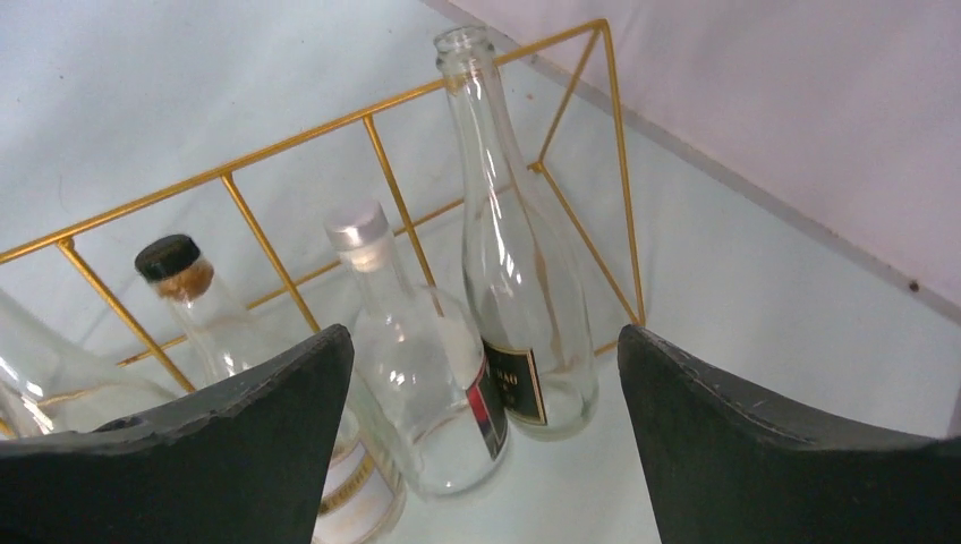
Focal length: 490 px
<question>Which edge of the black-labelled bottle seen at 418,359, left or right as the camera sees it, should a person grab to hold it at the end farthest from the gripper?</question>
<answer>Left.</answer>
<question>Which way, left or right, would I slide the gripper in a photo edit to move it away from the round silver cap seen at 355,226?</question>
<answer>Right.</answer>
<question>Would the centre of the photo get closer to the rack seen at 238,163 if the rack seen at 238,163 were nudged slightly rightward?</question>
<answer>Yes.</answer>
